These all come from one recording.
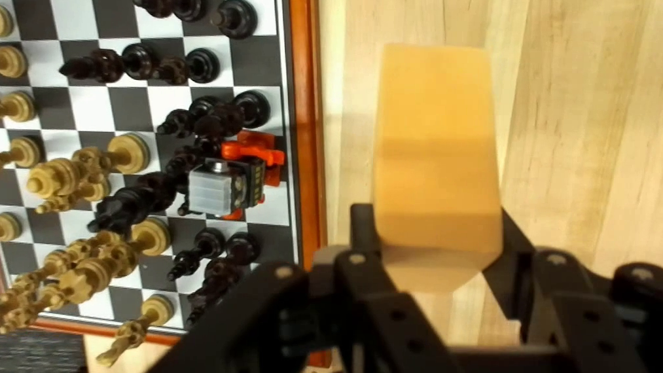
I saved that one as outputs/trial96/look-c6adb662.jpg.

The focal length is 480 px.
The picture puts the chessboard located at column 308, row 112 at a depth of 0.388 m.
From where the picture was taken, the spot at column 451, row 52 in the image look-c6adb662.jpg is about 0.166 m away.
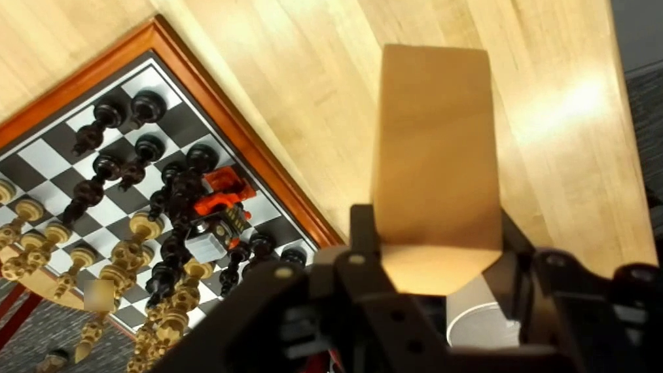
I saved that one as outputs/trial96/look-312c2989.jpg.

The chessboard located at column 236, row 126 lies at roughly 0.463 m from the camera.
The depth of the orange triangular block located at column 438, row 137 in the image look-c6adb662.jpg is 0.155 m.
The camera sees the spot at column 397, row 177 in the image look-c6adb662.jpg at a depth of 0.150 m.
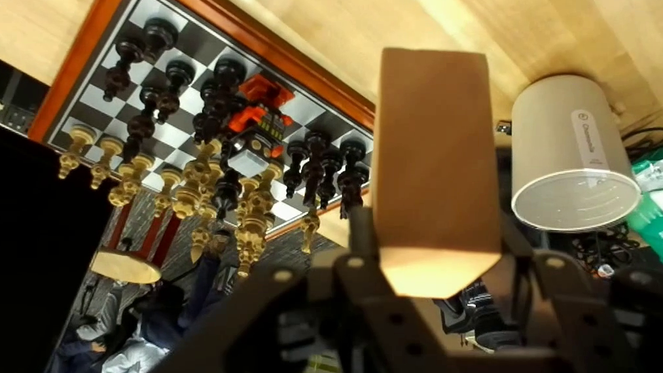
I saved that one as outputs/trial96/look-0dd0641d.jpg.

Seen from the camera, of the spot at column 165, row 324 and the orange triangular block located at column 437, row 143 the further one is the spot at column 165, row 324.
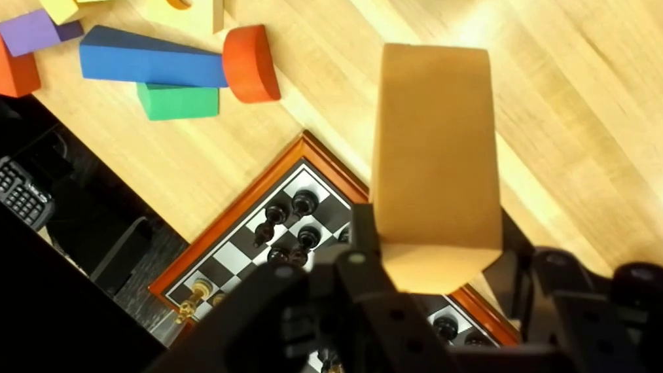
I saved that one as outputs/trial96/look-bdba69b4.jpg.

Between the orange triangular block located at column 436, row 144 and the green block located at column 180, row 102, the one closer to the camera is the orange triangular block.
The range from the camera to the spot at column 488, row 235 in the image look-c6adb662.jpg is 0.143 m.
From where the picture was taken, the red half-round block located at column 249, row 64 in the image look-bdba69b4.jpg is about 0.472 m away.
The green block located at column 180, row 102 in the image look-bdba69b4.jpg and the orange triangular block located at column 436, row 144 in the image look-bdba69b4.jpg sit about 0.419 m from each other.
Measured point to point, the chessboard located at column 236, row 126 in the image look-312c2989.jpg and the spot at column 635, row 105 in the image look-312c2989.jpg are 1.445 m apart.
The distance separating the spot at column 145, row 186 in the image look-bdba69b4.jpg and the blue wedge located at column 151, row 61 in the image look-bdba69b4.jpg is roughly 0.203 m.
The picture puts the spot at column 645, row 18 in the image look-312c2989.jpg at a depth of 1.272 m.
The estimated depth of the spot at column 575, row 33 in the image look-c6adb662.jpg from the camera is 0.335 m.
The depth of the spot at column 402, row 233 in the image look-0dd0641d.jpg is 0.144 m.
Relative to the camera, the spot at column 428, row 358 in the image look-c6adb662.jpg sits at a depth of 0.083 m.
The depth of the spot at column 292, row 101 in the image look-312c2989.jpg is 0.455 m.
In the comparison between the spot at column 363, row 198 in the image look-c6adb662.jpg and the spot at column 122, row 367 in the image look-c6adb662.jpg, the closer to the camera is the spot at column 363, row 198 in the image look-c6adb662.jpg.
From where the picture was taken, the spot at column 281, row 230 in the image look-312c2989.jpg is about 0.539 m away.
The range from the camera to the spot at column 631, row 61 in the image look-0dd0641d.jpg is 0.426 m.
